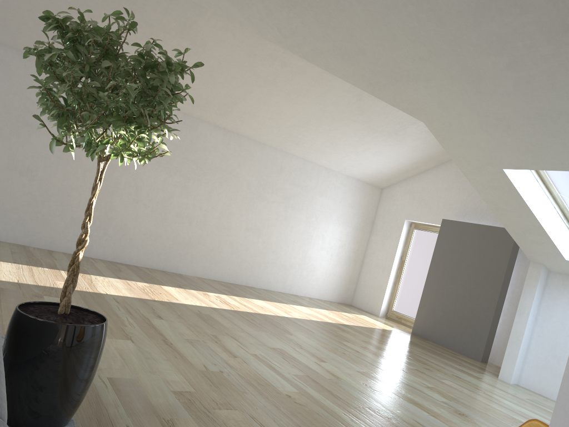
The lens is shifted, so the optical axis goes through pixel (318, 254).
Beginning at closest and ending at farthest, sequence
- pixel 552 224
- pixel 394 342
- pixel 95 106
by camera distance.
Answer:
1. pixel 95 106
2. pixel 552 224
3. pixel 394 342

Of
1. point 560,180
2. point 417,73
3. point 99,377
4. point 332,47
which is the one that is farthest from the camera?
point 560,180

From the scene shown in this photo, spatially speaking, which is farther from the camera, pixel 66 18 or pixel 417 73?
pixel 417 73

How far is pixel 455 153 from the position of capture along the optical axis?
219 inches

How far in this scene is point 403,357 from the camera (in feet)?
22.0

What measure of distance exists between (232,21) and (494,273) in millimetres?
5522

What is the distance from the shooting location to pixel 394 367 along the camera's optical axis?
5905 millimetres

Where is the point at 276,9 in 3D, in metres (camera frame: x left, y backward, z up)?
(0.43, -5.08, 2.52)

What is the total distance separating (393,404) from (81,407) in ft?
8.54

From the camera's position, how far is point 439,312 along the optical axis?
8943mm

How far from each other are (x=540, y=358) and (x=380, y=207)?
17.8 feet

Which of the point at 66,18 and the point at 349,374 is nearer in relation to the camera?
the point at 66,18

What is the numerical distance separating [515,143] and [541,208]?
1.36 metres

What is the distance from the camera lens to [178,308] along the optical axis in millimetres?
5974

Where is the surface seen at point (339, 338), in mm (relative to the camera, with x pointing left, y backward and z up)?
(-283, -6787, -1161)

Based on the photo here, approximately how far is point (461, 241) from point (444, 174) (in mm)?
1723

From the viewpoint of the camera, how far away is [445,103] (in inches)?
191

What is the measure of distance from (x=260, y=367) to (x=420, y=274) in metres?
6.36

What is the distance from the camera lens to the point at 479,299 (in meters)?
8.32

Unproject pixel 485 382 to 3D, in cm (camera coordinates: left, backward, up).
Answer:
(-220, -649, -168)

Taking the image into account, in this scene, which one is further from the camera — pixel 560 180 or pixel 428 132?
pixel 428 132

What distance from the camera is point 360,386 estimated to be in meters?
4.65

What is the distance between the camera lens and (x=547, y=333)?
673 centimetres
